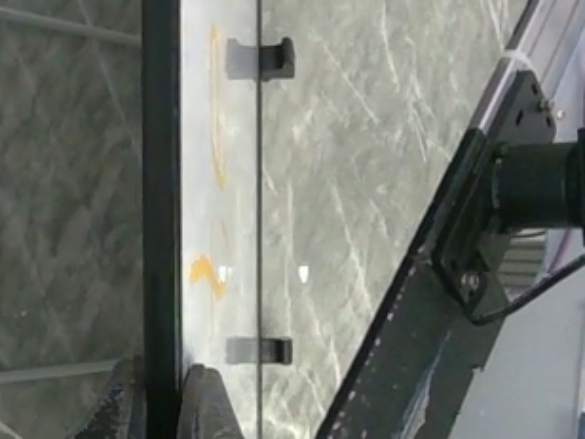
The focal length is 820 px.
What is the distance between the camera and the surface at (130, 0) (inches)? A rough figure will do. Estimated at 15 inches.
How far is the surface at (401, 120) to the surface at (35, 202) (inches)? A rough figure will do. Estimated: 11 inches.
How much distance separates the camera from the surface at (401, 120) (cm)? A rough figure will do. Around 56 centimetres.
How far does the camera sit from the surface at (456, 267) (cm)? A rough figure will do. Estimated at 59 centimetres.
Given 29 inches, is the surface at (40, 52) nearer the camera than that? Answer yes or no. yes
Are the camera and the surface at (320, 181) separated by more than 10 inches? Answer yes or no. yes
